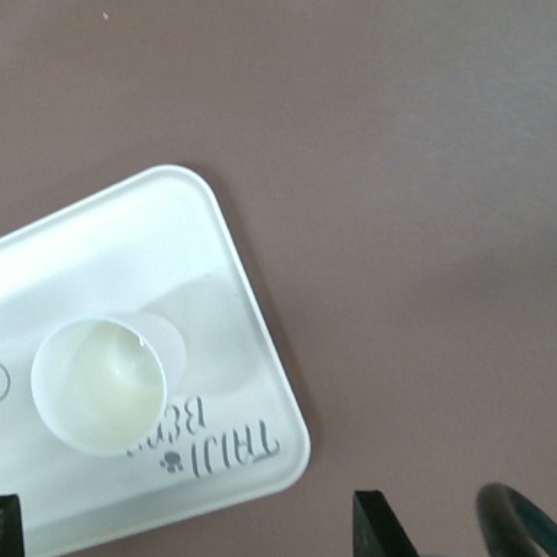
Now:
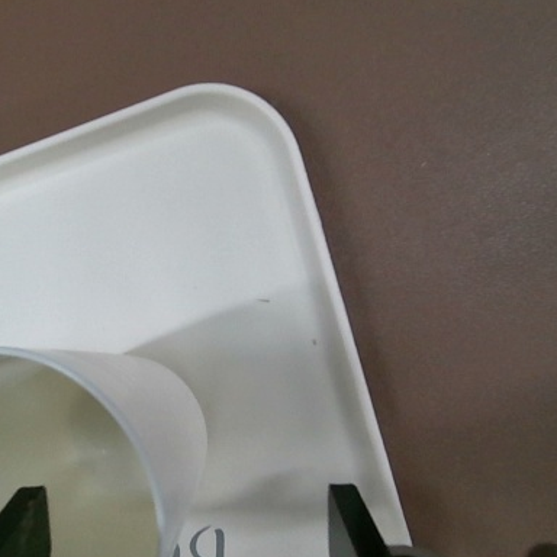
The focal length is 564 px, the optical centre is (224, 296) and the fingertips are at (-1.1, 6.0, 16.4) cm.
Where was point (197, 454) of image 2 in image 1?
[182, 359]
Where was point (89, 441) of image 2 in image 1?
[125, 359]
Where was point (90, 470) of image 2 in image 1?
[126, 374]
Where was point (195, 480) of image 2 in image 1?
[183, 373]
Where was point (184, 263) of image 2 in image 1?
[163, 260]
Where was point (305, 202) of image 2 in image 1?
[221, 224]
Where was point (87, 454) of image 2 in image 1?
[124, 366]
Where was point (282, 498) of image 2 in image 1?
[228, 378]
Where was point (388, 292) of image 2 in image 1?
[271, 264]
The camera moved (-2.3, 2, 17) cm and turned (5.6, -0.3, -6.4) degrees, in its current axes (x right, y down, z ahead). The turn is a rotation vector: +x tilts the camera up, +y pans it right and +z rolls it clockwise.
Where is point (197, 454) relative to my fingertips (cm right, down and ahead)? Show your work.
In image 1: (182, 359)
Lens distortion: small
Corrected for the turn = (182, 359) rotated by (-5.6, 0.3, 6.4) degrees = (174, 410)
Shift in y = 410 − 454 = -44 px
Pixels from centre = 410 − 296 = 114 px
Depth = (focal length × move down − pixels from centre × move ahead) / shift = (564 × 2 − 114 × 17) / (-44) = (1128 − 1938) / (-44) = -810 / (-44) = 18.4 cm
Right of the camera = (x − centre x) × depth / focal length = (197 − 224) × 18.4 / 564 = -0.9 cm
Down from the camera = (y − centre y) × depth / focal length = (454 − 296) × 18.4 / 564 = 5.2 cm
Offset = (right, down, depth) − fingertips = (-0.9, 5.2, 18.4) − (-1.1, 6.0, 16.4) = (0.2, -0.8, 2.0) cm
Would closing now pinch that exact spot? no
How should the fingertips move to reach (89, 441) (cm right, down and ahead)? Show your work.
In image 1: (125, 359)
Lens distortion: small
Corrected for the turn = (125, 359) rotated by (-5.6, 0.3, 6.4) degrees = (117, 404)
Shift in y = 404 − 441 = -37 px
Pixels from centre = 404 − 296 = 108 px
Depth = (focal length × move down − pixels from centre × move ahead) / shift = (564 × 2 − 108 × 17) / (-37) = (1128 − 1836) / (-37) = -708 / (-37) = 19.1 cm
Right of the camera = (x − centre x) × depth / focal length = (89 − 224) × 19.1 / 564 = -4.6 cm
Down from the camera = (y − centre y) × depth / focal length = (441 − 296) × 19.1 / 564 = 4.9 cm
Offset = (right, down, depth) − fingertips = (-4.6, 4.9, 19.1) − (-1.1, 6.0, 16.4) = (-3.5, -1.1, 2.7) cm
Would closing now pinch that exact spot? no
